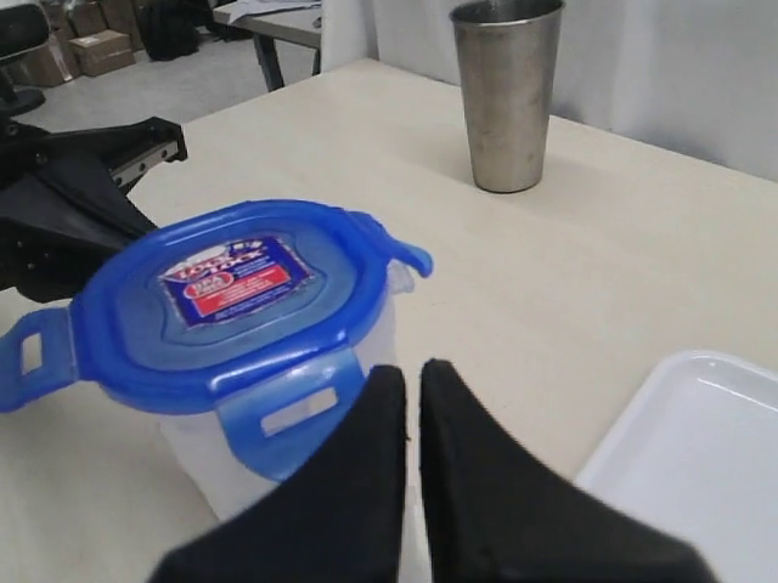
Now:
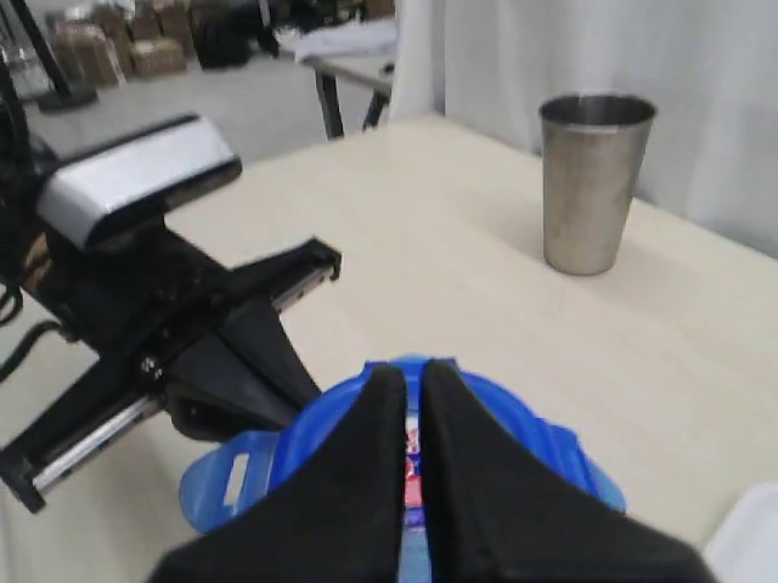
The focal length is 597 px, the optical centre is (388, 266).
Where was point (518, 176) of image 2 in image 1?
[450, 109]
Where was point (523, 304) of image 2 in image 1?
[450, 221]
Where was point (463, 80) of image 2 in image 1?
[392, 21]
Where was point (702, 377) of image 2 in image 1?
[623, 268]
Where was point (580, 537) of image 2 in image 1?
on the gripper
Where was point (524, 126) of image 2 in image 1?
[454, 60]
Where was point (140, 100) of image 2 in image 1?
[88, 93]
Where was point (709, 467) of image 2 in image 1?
[628, 345]
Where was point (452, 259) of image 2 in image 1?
[382, 187]
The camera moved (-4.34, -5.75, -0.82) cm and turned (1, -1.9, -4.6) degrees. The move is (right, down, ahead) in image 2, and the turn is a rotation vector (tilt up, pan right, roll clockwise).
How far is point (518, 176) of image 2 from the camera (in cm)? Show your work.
Match in image 1: (450, 109)
Lens distortion: small
Without the rotation = (450, 109) rotated by (-1, 1.9, 4.6) degrees = (482, 126)
Shift in y = 126 - 176 = -50 px
Pixels from centre = 126 - 266 = -140 px
Depth = (focal length * move down - pixels from centre * move ahead) / shift = (597 * (-5.75) - (-140) * (-0.82)) / (-50) = (-3432.75 - 114.8) / (-50) = -3547.55 / (-50) = 71.0 cm
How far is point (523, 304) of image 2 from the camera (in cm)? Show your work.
Match in image 1: (450, 221)
Lens distortion: small
Without the rotation = (450, 221) rotated by (-1, 1.9, 4.6) degrees = (473, 237)
Shift in y = 237 - 304 = -67 px
Pixels from centre = 237 - 266 = -29 px
Depth = (focal length * move down - pixels from centre * move ahead) / shift = (597 * (-5.75) - (-29) * (-0.82)) / (-67) = (-3432.75 - 23.78) / (-67) = -3456.53 / (-67) = 51.6 cm
